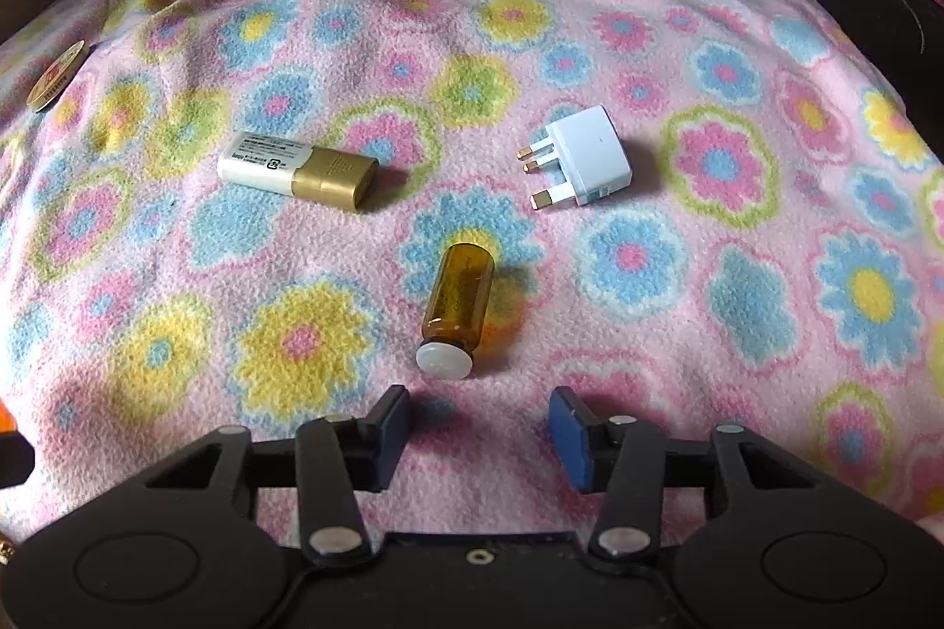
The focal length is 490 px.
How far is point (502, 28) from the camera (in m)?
0.277
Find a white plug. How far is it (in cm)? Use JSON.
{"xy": [581, 142], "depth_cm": 20.4}
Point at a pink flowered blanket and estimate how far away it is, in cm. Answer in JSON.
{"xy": [790, 273], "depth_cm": 19.1}
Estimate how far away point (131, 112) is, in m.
0.251
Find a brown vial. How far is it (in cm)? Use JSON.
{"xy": [453, 320], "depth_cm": 16.6}
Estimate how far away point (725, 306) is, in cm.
18.3
